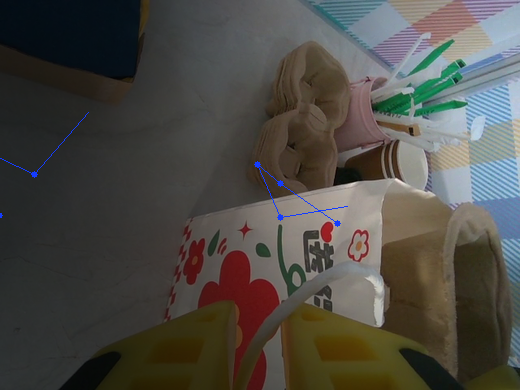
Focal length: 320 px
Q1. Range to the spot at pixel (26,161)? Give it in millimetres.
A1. I'd say 285mm.

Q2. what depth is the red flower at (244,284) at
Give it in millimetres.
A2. The red flower at (244,284) sits about 235mm away.

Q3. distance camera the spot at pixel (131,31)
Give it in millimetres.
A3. Depth: 315mm.

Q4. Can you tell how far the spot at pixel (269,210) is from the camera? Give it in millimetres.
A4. It's about 239mm away.

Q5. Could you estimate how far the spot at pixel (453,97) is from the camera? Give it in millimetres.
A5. It's about 803mm away.

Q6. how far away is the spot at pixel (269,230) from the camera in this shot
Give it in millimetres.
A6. Looks like 232mm.

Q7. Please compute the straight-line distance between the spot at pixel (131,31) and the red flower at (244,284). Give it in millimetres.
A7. Estimated: 269mm.

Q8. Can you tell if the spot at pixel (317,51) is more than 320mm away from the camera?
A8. Yes.

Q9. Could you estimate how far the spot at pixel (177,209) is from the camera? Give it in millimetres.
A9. Its depth is about 368mm.

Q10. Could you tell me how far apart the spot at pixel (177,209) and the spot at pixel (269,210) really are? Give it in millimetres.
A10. Around 163mm.

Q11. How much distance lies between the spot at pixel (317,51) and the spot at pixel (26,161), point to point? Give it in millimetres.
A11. I get 361mm.

